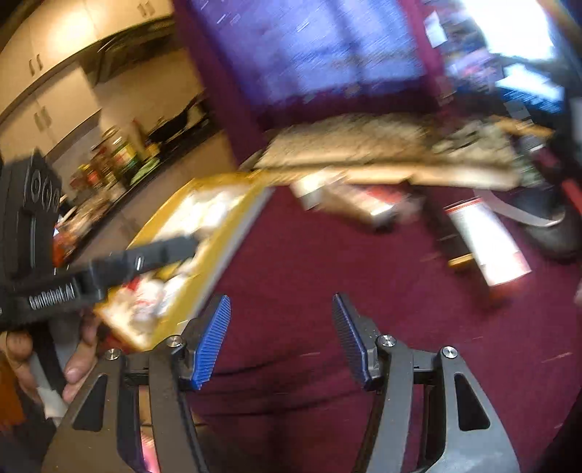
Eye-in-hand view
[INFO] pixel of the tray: 232,233
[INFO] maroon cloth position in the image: 310,261
